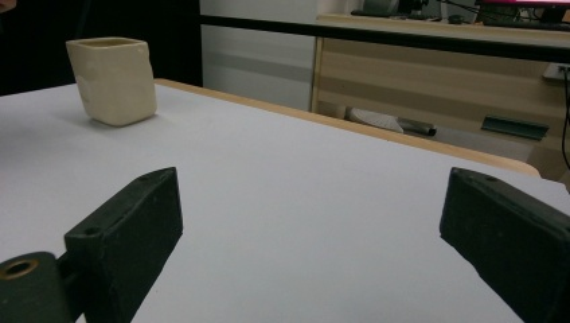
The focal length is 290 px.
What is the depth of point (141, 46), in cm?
39.6
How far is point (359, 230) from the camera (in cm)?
24.5
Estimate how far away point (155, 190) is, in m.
0.077
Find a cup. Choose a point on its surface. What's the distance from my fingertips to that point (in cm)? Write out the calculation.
Where the fingertips would meet: at (307, 178), depth ≈ 11.2 cm
Cup: at (109, 61), depth ≈ 36.9 cm
Ahead = object depth - fingertip depth = 36.9 - 11.2 = 25.7 cm
Right of the fingertips ≈ -23.1 cm
Down from the fingertips ≈ -13.3 cm
Distance = √(ahead² + right² + down²) = √(25.7² + (-23.1)² + (-13.3)²) = 37.0 cm
